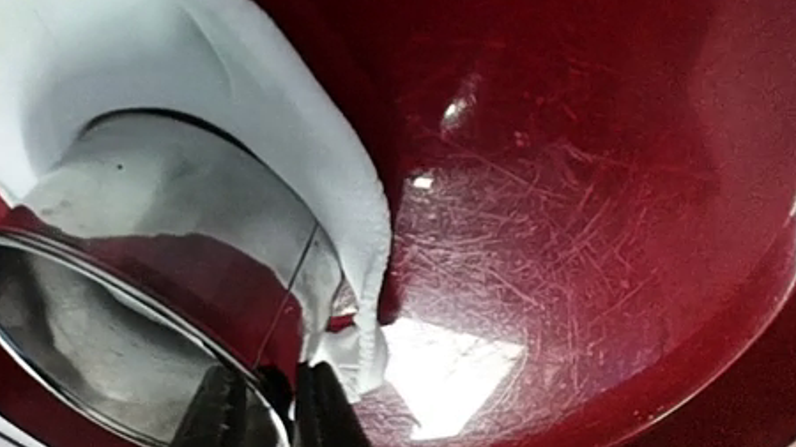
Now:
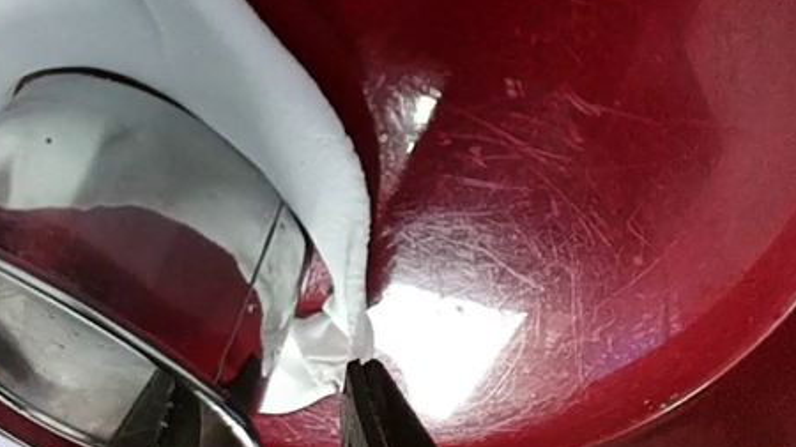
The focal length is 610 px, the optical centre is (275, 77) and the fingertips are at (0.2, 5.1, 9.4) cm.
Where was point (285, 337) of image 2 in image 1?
[321, 344]
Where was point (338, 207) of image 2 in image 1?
[364, 238]
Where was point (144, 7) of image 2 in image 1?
[217, 61]
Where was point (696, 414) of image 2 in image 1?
[677, 425]
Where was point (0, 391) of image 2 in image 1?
[61, 391]
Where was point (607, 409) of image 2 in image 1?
[600, 419]
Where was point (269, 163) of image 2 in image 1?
[312, 197]
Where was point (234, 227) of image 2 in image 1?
[283, 250]
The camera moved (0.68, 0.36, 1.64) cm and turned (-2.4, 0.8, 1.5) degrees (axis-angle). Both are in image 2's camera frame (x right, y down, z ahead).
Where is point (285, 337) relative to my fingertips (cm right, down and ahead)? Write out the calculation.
Match in image 1: (321, 344)
Lens distortion: too large to triangulate
Estimated depth ≈ 9.1 cm
Right of the camera ≈ 0.1 cm
Down from the camera ≈ 4.1 cm
Offset = (right, down, depth) - fingertips = (0.1, 4.1, 9.1) - (0.2, 5.1, 9.4) = (-0.1, -1.0, -0.3) cm
Would the fingertips close on that exact spot? maybe
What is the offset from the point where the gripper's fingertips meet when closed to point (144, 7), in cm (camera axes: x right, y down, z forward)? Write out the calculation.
Match in image 1: (217, 61)
Lens distortion: small
Without the rotation = (217, 61) rotated by (2.4, -0.8, -1.5) degrees = (208, 37)
Shift in x = 208 - 144 = 64 px
Pixels from centre = 208 - 275 = -67 px
Depth = (focal length · move right - pixels from centre · move ahead) / shift = (610 · 0.68 - (-67) · 1.64) / 64 = (414.8 - (-109.88)) / 64 = 524.68 / 64 = 8.2 cm
Right of the camera = (x - centre x) · depth / focal length = (144 - 275) · 8.2 / 610 = -1.8 cm
Down from the camera = (y - centre y) · depth / focal length = (7 - 77) · 8.2 / 610 = -0.9 cm
Offset = (right, down, depth) - fingertips = (-1.8, -0.9, 8.2) - (0.2, 5.1, 9.4) = (-2.0, -6.0, -1.2) cm
Would the fingertips close on that exact spot? no
